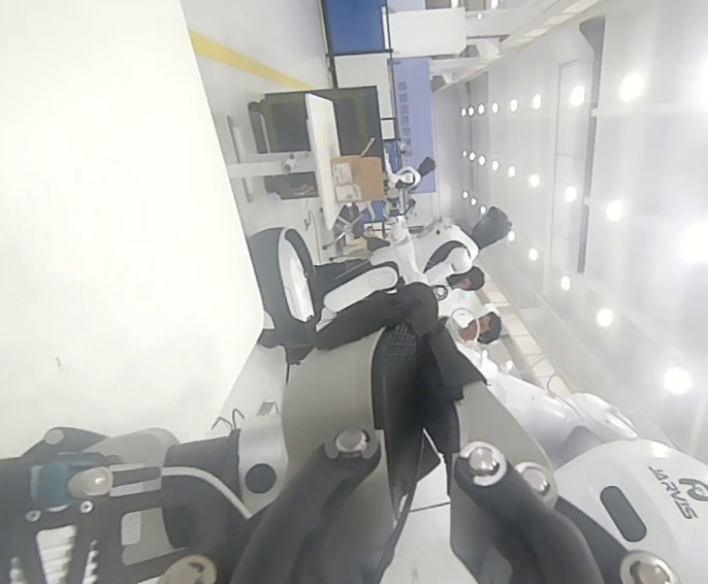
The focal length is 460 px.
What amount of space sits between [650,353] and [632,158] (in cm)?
234.3

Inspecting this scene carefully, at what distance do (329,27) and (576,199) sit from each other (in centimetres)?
385.5

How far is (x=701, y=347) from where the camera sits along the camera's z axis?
13.937 feet

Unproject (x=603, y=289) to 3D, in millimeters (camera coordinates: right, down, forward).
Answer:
(3327, -15, 5631)

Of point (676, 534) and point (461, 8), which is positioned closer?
point (676, 534)

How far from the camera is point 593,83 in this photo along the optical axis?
5.829m

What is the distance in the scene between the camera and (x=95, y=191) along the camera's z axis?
494 millimetres

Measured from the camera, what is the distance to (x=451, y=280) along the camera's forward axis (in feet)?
8.758

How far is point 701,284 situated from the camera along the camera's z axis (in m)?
4.271

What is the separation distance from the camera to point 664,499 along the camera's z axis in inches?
15.15

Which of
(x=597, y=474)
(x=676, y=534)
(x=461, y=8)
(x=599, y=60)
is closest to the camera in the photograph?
(x=676, y=534)

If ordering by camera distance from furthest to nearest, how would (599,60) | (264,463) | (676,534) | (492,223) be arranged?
(599,60), (492,223), (676,534), (264,463)

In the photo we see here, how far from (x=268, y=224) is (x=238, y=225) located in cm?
247.8

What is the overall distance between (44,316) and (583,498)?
1.720 feet

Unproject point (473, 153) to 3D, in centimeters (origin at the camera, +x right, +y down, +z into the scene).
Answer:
(181.8, -197.0, 677.0)

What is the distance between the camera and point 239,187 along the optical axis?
9.779ft

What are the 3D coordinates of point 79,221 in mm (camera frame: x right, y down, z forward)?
(-233, -56, 464)

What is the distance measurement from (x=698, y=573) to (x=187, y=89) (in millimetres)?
846

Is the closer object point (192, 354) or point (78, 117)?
point (78, 117)

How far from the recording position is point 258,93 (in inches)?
140.27

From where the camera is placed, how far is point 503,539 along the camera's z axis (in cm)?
7.4

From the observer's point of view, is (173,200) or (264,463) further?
(173,200)

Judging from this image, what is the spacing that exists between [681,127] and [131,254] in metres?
5.732
